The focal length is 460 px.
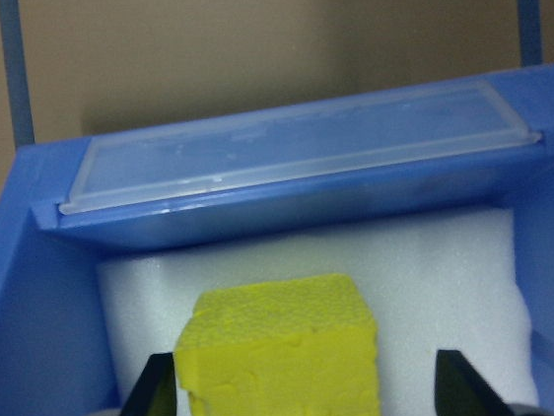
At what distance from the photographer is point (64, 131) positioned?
8.66 inches

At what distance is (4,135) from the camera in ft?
0.724

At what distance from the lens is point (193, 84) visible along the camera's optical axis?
0.709ft

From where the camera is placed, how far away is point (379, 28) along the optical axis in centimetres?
21.2

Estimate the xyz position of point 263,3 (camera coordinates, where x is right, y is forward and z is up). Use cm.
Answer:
(-0.6, 21.2, 9.6)

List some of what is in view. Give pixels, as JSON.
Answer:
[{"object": "yellow block", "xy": [284, 360]}]

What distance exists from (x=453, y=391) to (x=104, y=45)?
20.3 centimetres

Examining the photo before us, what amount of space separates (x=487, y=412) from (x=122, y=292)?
0.474ft

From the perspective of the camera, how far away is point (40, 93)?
0.218 meters

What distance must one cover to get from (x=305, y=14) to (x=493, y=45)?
8.9cm

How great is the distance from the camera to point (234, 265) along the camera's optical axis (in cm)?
19.4

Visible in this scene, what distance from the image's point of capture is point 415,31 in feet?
0.696

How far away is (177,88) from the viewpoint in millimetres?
216

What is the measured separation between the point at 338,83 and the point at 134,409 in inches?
6.42

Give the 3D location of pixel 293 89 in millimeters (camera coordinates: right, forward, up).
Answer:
(8, 216, 57)
